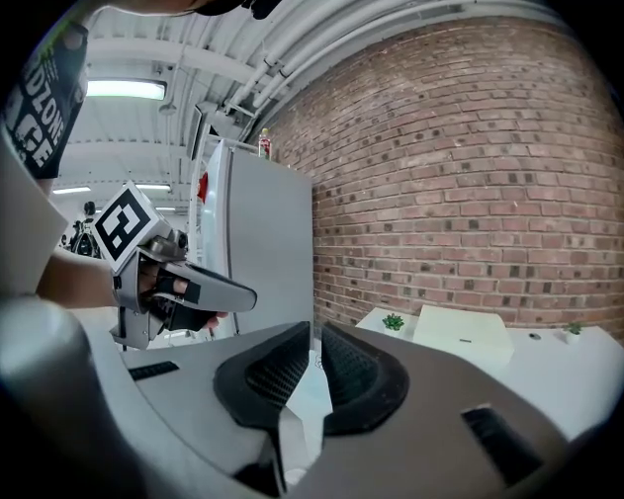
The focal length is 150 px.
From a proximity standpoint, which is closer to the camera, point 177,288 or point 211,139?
point 177,288

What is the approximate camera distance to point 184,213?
2803 mm

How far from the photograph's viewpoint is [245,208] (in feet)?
2.02

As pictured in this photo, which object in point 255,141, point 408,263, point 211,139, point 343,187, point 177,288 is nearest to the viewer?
point 177,288

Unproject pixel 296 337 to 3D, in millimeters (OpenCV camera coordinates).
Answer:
(-10, 58, 90)

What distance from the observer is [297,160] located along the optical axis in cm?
111.1

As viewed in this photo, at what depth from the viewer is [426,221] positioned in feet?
1.78

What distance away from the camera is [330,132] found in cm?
86.0

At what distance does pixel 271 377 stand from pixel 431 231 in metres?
0.72

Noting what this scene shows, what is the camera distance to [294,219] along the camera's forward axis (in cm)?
81.7

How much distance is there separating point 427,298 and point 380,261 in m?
0.28

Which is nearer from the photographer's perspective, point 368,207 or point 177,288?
point 177,288

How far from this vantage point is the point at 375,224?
0.71 meters

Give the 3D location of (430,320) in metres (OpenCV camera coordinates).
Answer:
(0.419, 0.252, 0.416)

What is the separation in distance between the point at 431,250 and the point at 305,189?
29.31 inches

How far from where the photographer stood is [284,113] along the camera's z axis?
4.105 ft

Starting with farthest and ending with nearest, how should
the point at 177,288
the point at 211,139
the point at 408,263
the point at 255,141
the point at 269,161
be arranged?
1. the point at 255,141
2. the point at 211,139
3. the point at 269,161
4. the point at 408,263
5. the point at 177,288

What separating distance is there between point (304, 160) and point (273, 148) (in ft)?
2.02

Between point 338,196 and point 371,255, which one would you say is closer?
point 371,255

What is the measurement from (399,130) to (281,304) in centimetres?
109.4

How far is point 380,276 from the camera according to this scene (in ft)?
2.31

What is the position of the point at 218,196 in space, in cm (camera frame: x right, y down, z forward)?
(-37.2, -21.1, 51.4)

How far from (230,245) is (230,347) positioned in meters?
0.59
